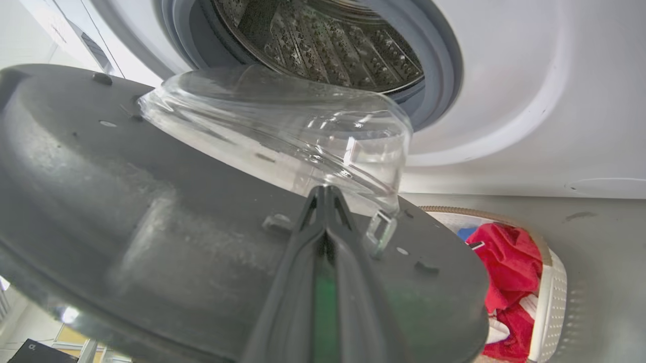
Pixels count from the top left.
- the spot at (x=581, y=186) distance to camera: 33.0 cm
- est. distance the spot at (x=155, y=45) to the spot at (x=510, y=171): 50.4 cm
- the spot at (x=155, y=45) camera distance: 31.2 cm
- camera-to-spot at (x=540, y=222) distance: 44.6 cm
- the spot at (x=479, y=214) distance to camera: 41.1 cm
